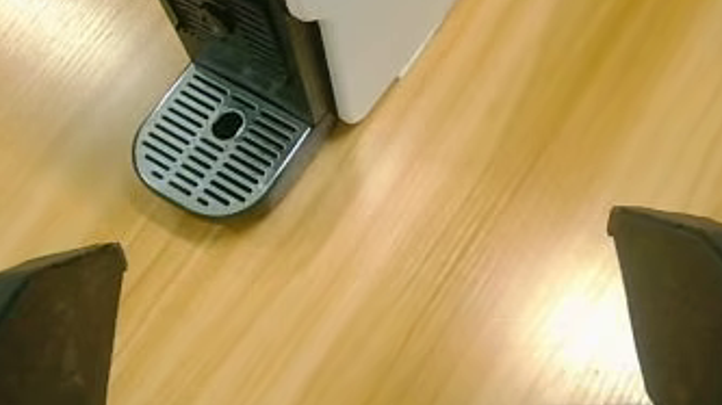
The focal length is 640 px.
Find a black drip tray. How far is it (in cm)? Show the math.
Location: (217, 146)
Edge pixels: (185, 207), (252, 93)
Size in pixels = sqrt((252 - 185)**2 + (207 - 93)**2) = 132 px
Physical size ~ 7.4 cm
Distance from the camera = focal length * physical size / size in pixels = 640 * 7.4 / 132 = 35.9 cm
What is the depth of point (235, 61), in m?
0.333
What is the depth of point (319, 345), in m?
0.337
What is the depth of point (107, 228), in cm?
36.5
